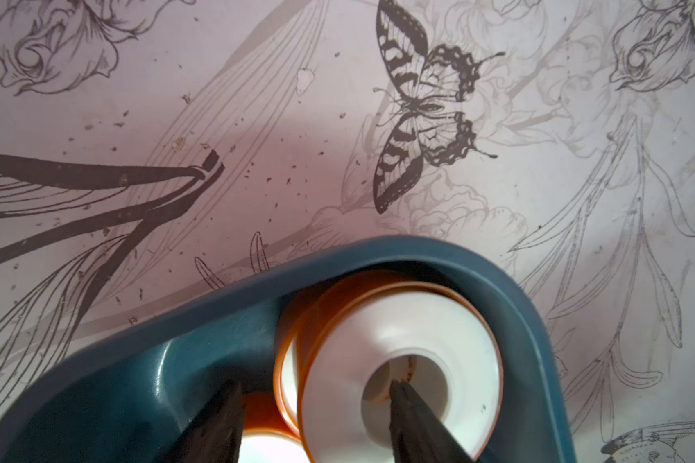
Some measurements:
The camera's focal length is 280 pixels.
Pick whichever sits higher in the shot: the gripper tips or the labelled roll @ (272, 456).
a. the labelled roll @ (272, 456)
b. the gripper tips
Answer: b
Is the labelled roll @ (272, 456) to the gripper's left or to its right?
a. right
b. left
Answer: b
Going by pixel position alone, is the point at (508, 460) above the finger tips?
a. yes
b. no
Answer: b
